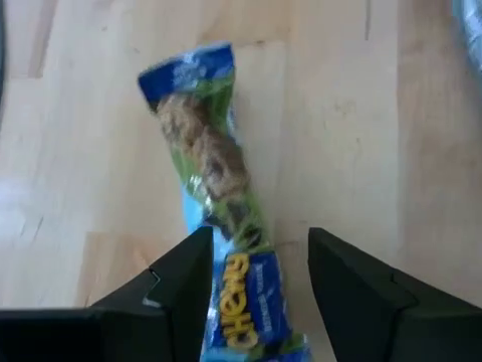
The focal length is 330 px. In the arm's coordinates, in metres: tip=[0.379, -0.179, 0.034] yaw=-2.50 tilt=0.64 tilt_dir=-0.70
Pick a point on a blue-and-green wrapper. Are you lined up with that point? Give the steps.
Blue-and-green wrapper: pixel (207, 172)
Where the gripper would land if lowered straight down: (263, 243)
Error right in the image ≈ -0.020 m
Error up in the image ≈ 0.026 m
Image right, in the arm's axes = (cos(yaw), sin(yaw)) = (cos(-2.50), sin(-2.50)) = (-0.801, -0.598)
Image up, in the arm's axes = (-sin(yaw), cos(yaw)) = (0.598, -0.801)
Move = error right × image right + error up × image up = -0.020 × (-0.801, -0.598) + 0.026 × (0.598, -0.801) = (0.032, -0.009) m
Target = tip + move = (0.379, -0.179) + (0.032, -0.009) = (0.411, -0.188) m
Length of the move = √(0.032² + (-0.009)²) = 0.033 m
Lined up (within 0.02 m)? 0.033 ≥ 0.02, so no
